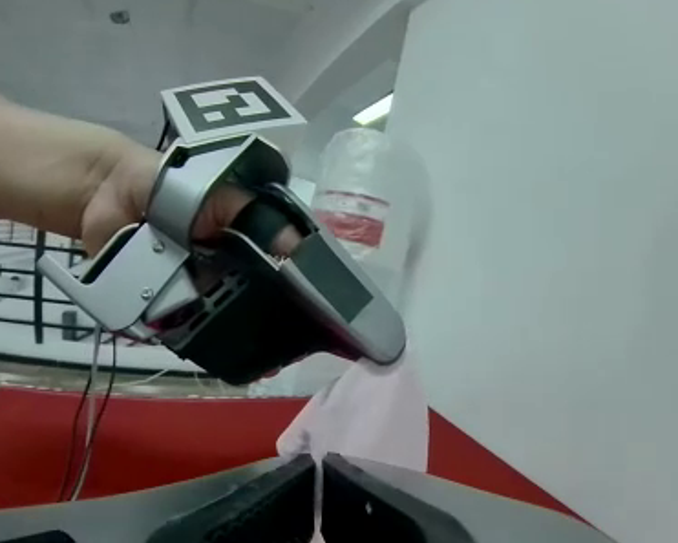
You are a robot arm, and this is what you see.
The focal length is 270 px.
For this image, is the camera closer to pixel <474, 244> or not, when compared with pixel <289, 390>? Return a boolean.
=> False
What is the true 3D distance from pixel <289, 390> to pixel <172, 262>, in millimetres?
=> 434
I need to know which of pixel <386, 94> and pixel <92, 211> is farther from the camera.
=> pixel <386, 94>
